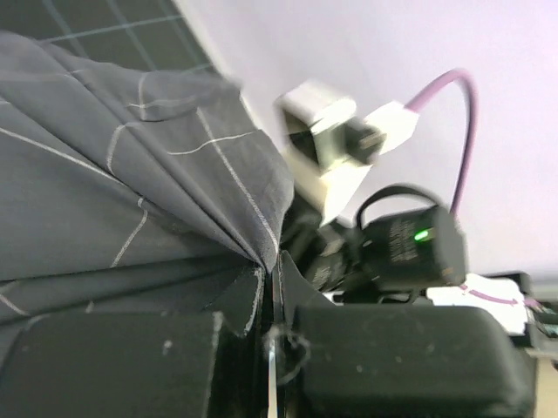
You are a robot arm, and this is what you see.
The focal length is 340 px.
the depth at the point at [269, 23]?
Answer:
680 millimetres
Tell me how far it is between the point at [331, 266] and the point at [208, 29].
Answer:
714 millimetres
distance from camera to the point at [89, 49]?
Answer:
557 millimetres
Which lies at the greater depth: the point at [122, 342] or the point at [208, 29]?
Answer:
The point at [208, 29]
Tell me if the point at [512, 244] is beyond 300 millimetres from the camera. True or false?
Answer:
True
